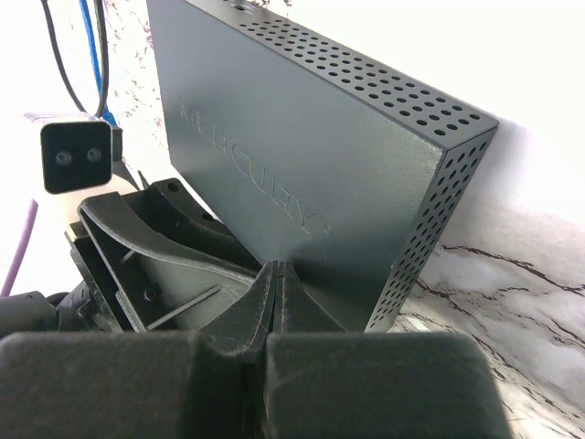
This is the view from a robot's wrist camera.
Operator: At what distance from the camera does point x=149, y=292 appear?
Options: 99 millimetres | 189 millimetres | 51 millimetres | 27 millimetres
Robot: 189 millimetres
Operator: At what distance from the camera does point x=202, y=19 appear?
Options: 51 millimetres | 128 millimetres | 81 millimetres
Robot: 128 millimetres
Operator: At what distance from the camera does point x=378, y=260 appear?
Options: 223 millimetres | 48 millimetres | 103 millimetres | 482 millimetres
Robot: 103 millimetres
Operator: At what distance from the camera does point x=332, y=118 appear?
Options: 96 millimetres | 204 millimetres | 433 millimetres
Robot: 96 millimetres
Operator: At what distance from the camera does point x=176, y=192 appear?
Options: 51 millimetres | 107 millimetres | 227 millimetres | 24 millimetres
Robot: 227 millimetres
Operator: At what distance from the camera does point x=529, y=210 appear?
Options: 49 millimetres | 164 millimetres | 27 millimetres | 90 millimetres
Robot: 90 millimetres
